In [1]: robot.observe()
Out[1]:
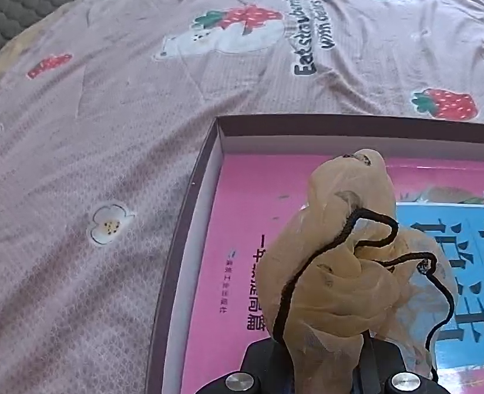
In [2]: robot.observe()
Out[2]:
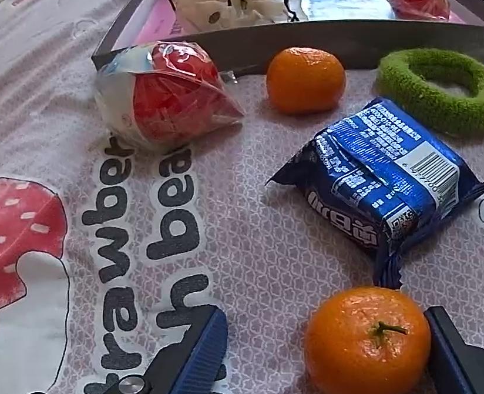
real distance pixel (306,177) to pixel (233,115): 5 cm.
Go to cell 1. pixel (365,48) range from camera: 37 cm.
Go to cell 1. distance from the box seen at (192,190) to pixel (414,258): 14 cm.
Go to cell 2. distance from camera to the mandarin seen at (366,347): 8 cm.
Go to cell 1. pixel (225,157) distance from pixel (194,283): 10 cm.
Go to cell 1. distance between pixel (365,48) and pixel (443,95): 11 cm.
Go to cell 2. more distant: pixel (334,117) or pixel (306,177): Pixel (334,117).
